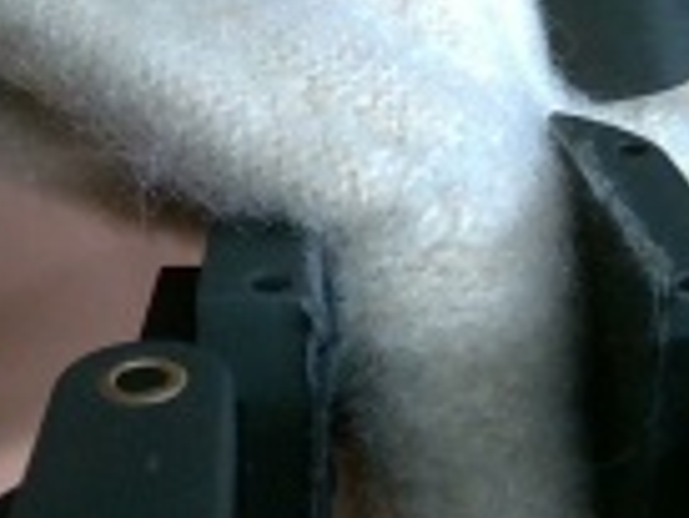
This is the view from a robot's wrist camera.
- Tell me which of pixel (626,233) and pixel (661,12) sits nearer to the lens.
- Pixel (626,233).
- Quick one: pixel (540,72) or pixel (651,480), which is farther out from the camera?
- Pixel (540,72).
- Tell me the distance between the camera and pixel (379,233). A rough figure will do.
- 86 mm.
- Depth estimate for pixel (435,103), please. A rough figure will do.
- 87 mm.
- distance from camera to pixel (168,158)? A rough figure will do.
- 86 mm.
- Pixel (379,233) and pixel (661,12): distance? A rough figure will do.
- 57 mm.
